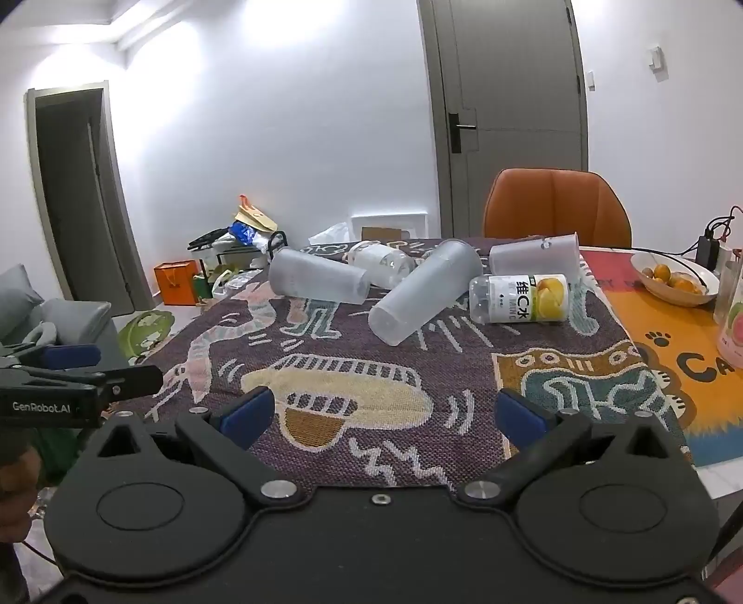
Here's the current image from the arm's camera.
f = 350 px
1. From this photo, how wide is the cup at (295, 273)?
66 millimetres
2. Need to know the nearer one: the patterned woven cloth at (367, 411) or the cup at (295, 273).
The patterned woven cloth
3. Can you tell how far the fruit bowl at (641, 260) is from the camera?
528 millimetres
